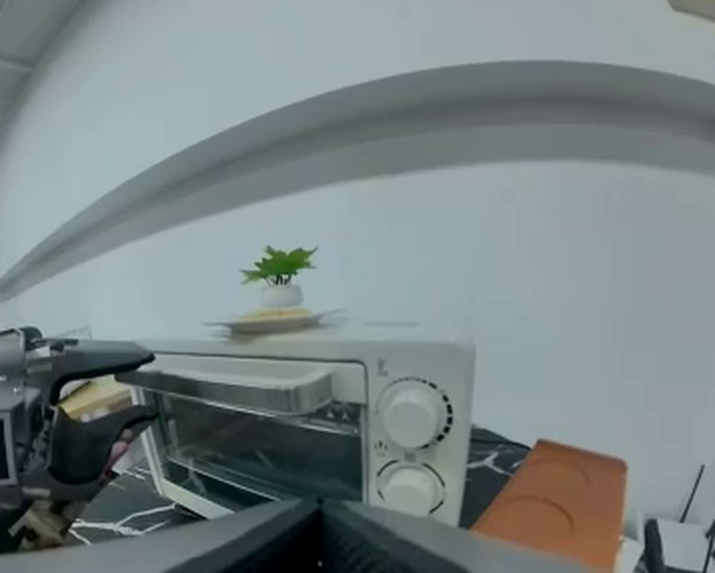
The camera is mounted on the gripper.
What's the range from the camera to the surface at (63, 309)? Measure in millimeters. 1357 millimeters
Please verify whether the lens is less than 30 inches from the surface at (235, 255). no
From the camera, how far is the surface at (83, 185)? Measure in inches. 38.9 inches
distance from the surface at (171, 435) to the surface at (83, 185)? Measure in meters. 1.277 meters
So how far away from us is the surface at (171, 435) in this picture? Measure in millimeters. 348 millimeters
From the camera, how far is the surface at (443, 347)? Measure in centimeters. 18.9 centimeters
